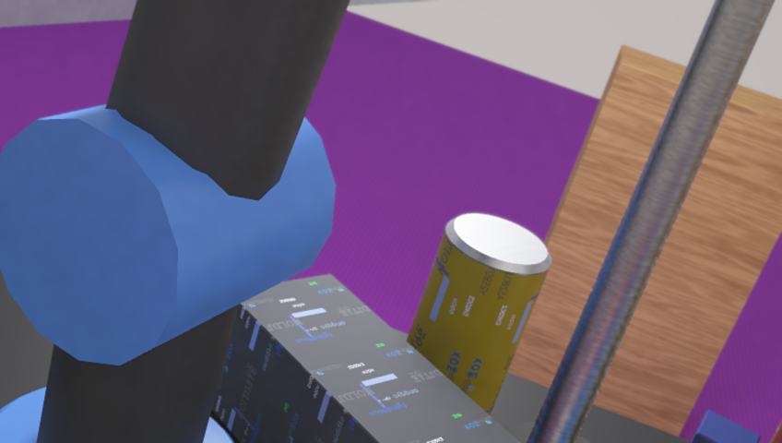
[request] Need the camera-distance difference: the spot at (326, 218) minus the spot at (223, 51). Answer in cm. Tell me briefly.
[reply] Roughly 9 centimetres farther from the camera.
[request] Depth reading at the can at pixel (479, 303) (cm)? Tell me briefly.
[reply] I'd say 61 centimetres.
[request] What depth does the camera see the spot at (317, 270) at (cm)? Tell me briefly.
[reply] That's 269 centimetres.
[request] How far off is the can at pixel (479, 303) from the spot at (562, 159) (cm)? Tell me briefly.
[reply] Straight line: 346 centimetres.
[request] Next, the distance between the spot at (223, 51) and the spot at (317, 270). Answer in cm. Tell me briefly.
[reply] About 234 centimetres apart.
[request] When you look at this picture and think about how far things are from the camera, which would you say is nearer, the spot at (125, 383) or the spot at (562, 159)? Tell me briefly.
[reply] The spot at (125, 383), it seems.
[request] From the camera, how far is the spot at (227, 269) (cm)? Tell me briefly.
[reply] It's roughly 40 centimetres from the lens.
